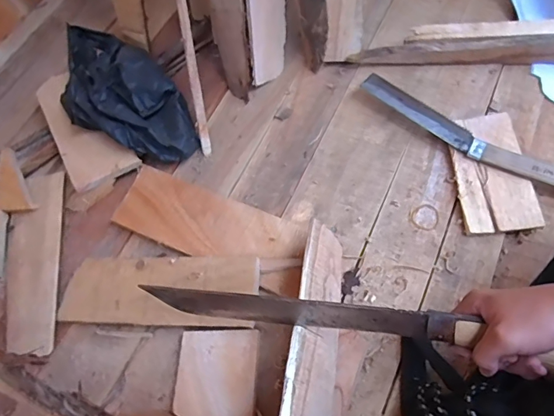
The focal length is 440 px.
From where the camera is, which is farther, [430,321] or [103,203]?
[103,203]

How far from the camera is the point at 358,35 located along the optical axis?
0.702m

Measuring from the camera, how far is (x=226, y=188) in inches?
26.20

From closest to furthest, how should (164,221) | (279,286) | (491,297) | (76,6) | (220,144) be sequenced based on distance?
(491,297), (279,286), (164,221), (220,144), (76,6)

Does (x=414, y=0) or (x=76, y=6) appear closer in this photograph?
(x=414, y=0)

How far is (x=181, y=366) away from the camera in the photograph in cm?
54.2

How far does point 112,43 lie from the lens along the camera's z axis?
0.743 meters

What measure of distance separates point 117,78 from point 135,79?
3.7 centimetres

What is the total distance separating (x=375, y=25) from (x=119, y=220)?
53.6 cm

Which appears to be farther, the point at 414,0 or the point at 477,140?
the point at 414,0

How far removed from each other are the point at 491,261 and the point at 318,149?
0.943 feet

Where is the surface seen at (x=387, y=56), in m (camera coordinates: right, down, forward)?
(0.176, -0.240, 0.692)

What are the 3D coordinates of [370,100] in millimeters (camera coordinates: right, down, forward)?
(146, -168, 679)

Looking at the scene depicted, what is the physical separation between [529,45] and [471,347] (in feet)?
1.631

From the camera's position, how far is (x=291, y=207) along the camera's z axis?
62.6 centimetres

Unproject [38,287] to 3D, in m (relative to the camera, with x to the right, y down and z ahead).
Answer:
(-0.310, 0.103, 0.607)

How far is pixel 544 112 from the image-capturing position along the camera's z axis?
629 millimetres

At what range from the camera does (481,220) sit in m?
0.560

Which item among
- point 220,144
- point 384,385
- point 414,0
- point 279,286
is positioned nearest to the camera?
point 384,385

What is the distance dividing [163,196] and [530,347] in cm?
48.7

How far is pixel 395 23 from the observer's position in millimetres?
751

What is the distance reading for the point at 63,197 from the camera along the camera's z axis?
2.159 ft

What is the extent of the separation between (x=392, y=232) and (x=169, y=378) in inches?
13.22
